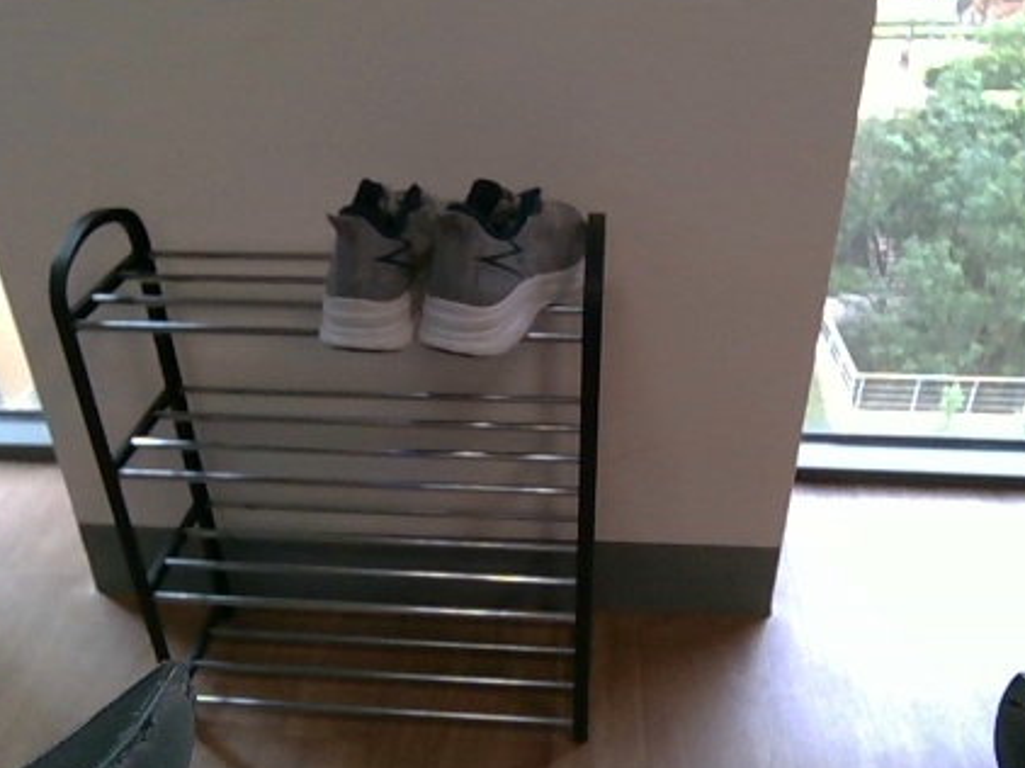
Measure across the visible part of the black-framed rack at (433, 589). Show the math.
True size ≈ 51.6 cm
Edges: (101, 472), (596, 477)
Size in pixels = √((596 - 101)² + (477 - 472)²) = 495 px
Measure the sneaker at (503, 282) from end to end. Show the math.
True size ≈ 13.1 cm
Edges: (492, 354), (518, 195)
Size in pixels = √((518 - 492)² + (354 - 195)²) = 161 px
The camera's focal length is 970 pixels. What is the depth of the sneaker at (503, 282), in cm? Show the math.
Distance from the camera = focal length · true size / size in pixels = 970 · 13.1 / 161 = 78.9 cm
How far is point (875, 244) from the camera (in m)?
1.356
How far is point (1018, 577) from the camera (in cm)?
132.6
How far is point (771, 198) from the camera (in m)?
0.890
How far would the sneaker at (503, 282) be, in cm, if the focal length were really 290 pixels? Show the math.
Distance from the camera = focal length · true size / size in pixels = 290 · 13.1 / 161 = 23.6 cm
